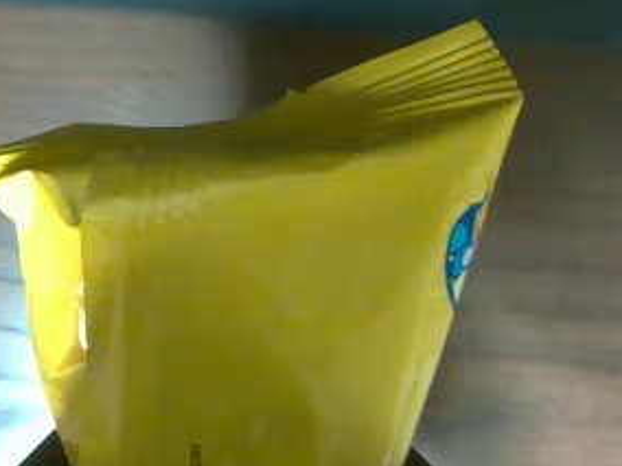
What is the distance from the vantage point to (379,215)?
7.8cm

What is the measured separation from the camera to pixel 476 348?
14.9 cm

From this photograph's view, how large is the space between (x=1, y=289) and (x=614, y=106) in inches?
5.06

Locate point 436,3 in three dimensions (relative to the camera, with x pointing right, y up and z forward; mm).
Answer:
(23, 44, 138)

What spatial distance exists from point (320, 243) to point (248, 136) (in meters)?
0.02

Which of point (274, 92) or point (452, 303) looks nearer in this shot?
point (452, 303)

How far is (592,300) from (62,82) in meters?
0.11

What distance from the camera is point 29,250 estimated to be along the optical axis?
0.07 meters

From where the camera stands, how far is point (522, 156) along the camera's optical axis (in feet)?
0.47

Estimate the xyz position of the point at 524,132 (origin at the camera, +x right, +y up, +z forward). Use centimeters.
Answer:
(4.0, 1.9, 14.2)

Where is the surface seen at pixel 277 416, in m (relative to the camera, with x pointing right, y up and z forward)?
(-0.004, -0.019, 0.075)

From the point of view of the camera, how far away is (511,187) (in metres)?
0.14

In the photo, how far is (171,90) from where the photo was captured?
0.459 feet

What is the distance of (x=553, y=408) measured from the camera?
151mm

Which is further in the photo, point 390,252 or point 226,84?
point 226,84

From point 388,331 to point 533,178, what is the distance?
76 mm

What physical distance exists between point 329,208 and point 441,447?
9.3cm

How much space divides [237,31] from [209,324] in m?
0.08

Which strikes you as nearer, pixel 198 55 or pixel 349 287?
pixel 349 287

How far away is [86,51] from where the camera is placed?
0.14 metres

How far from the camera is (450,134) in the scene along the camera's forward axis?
3.28 inches
